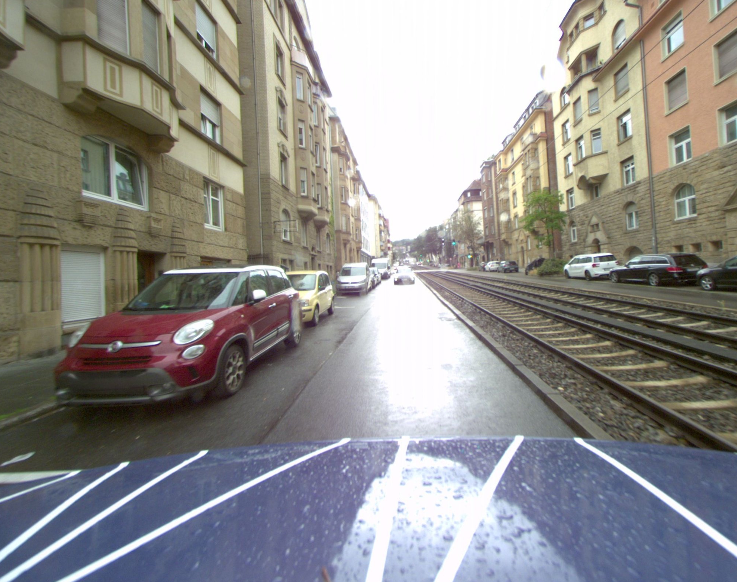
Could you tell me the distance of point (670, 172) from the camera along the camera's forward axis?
58.4ft

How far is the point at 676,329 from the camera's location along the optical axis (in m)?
7.19

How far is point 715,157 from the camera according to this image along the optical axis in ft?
48.9

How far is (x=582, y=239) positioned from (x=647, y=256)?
8.38 metres

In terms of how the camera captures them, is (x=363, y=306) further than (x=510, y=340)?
Yes

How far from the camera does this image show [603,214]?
24798mm

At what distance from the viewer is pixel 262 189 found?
17.9m

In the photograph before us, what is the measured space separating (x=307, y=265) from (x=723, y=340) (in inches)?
852

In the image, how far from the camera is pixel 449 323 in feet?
31.2

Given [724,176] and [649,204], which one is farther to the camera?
[649,204]

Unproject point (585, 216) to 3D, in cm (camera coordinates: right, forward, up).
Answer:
(1932, 2740, 659)

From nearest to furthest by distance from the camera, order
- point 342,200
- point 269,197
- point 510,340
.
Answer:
1. point 510,340
2. point 269,197
3. point 342,200

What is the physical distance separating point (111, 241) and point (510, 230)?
4858cm

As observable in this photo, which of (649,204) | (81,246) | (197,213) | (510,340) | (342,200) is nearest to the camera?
(510,340)

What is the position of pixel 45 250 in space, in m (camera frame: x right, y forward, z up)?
(-5.88, 6.90, 0.78)

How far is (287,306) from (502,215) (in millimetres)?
50320

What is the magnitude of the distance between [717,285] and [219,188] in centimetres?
1903

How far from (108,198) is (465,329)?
30.0 ft

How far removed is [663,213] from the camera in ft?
60.9

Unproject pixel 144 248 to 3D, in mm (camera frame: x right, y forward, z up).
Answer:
(-5797, 9518, 1161)

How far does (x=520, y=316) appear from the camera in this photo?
1015 centimetres

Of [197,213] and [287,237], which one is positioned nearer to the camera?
[197,213]

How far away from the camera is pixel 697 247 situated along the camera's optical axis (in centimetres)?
1677
